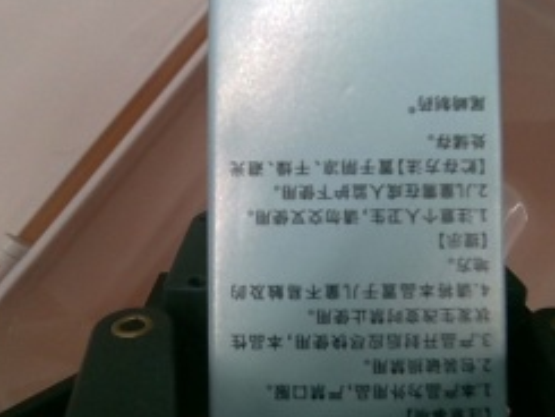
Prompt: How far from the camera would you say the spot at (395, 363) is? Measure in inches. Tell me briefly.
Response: Maybe 2.6 inches.

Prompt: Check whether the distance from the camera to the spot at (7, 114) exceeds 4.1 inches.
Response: yes

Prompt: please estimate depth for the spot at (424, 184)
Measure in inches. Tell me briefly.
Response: 2.7 inches.

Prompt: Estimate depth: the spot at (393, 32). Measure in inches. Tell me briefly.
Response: That's 2.8 inches.

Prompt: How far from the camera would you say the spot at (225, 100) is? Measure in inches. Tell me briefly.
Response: I'd estimate 2.8 inches.

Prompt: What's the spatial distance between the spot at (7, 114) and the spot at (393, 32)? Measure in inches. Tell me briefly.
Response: Around 7.4 inches, point to point.

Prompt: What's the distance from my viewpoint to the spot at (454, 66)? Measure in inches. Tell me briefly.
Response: 2.7 inches from the camera.

